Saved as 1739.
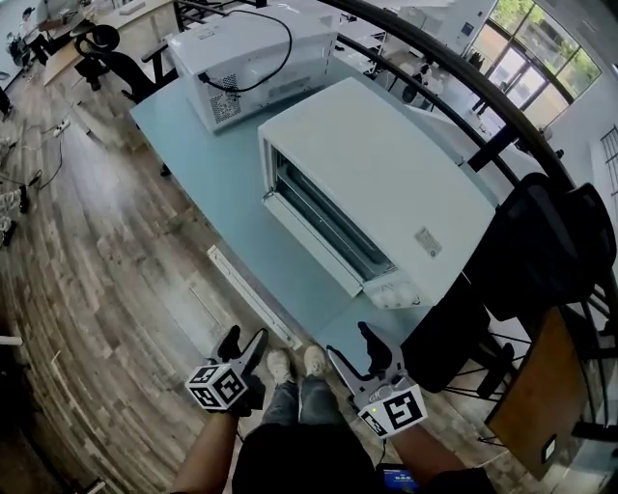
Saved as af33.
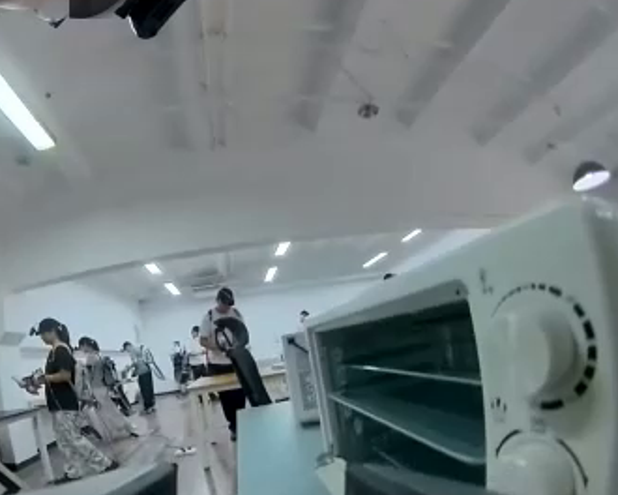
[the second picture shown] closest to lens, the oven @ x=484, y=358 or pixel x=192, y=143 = oven @ x=484, y=358
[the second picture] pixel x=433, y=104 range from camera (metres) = 3.70
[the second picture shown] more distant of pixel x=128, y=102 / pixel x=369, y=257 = pixel x=369, y=257
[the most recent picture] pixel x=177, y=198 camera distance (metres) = 3.00
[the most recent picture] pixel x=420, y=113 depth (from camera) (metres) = 3.81
